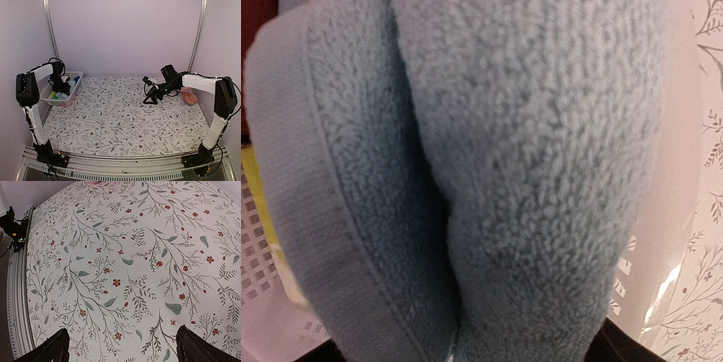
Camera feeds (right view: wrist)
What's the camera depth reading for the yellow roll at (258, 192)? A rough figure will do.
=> Approx. 13 centimeters.
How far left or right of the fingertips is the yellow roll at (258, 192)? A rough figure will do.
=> Left: 15 centimeters.
